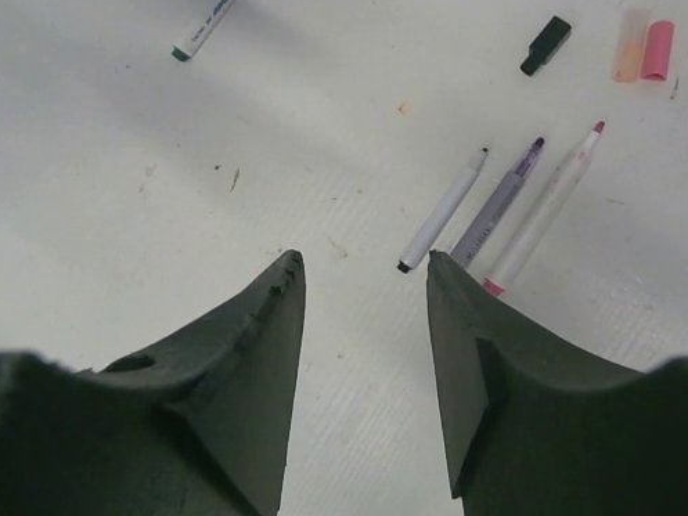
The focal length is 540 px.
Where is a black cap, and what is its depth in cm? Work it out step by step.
Location: (555, 32)
Edges: (524, 71), (564, 21)
Apparent span = √((564 - 524)² + (71 - 21)²) = 64 px
True span ≈ 3.4 cm
Distance = focal length × true span / apparent span = 540 × 3.4 / 64 = 28.7 cm
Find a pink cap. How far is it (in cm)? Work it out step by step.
Location: (661, 36)
Edges: (653, 79), (661, 21)
Apparent span = √((661 - 653)² + (79 - 21)²) = 59 px
True span ≈ 3.2 cm
Distance = focal length × true span / apparent span = 540 × 3.2 / 59 = 29.3 cm
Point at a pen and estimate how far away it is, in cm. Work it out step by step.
Location: (427, 235)
Edges: (402, 271), (486, 150)
Apparent span = √((486 - 402)² + (271 - 150)²) = 147 px
True span ≈ 8.5 cm
Distance = focal length × true span / apparent span = 540 × 8.5 / 147 = 31.2 cm
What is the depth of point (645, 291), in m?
0.279
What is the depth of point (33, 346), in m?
0.380
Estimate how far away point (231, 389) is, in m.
0.069
